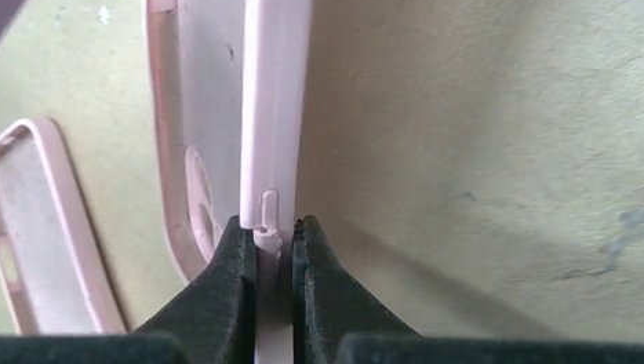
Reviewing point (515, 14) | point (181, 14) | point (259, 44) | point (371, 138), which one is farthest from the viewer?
point (181, 14)

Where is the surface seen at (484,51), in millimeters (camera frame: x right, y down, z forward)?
(37, -30, 141)

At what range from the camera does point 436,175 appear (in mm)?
154

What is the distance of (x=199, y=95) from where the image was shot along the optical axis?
0.183 meters

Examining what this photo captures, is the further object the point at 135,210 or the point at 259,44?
the point at 135,210

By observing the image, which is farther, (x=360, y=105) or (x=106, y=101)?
(x=106, y=101)

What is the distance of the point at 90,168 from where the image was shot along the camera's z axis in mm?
244

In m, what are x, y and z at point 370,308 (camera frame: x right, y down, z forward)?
(0.007, 0.019, 0.089)

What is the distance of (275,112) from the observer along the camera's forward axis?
10.6cm

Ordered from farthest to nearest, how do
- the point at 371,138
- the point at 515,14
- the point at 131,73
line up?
the point at 131,73, the point at 371,138, the point at 515,14

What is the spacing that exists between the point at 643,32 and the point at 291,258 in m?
0.083

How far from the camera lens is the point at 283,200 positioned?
0.383 ft

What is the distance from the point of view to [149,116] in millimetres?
214

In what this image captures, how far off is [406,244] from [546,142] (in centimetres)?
4.6

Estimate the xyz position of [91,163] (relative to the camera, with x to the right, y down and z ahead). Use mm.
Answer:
(-96, -8, 243)

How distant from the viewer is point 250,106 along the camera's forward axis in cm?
10.5

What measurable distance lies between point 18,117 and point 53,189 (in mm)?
52

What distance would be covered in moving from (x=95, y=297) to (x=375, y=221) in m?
0.141

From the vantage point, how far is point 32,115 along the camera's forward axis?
0.264 metres

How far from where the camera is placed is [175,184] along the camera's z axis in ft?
0.646

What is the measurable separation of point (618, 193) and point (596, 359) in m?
0.107

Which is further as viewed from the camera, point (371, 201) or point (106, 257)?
point (106, 257)

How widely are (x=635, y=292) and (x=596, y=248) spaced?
0.039 ft
